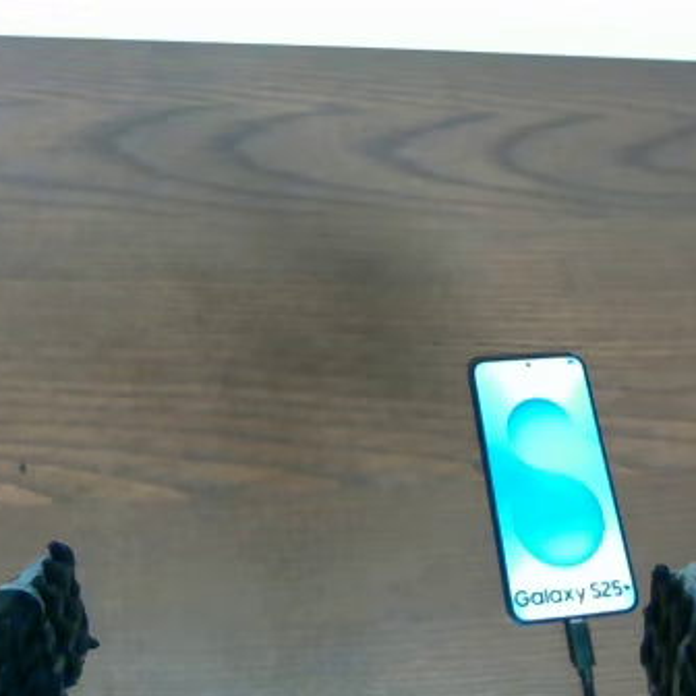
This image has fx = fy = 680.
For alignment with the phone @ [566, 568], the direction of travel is right.
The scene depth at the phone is 38 cm.
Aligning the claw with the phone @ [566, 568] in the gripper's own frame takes 11 cm to the right and 19 cm down.
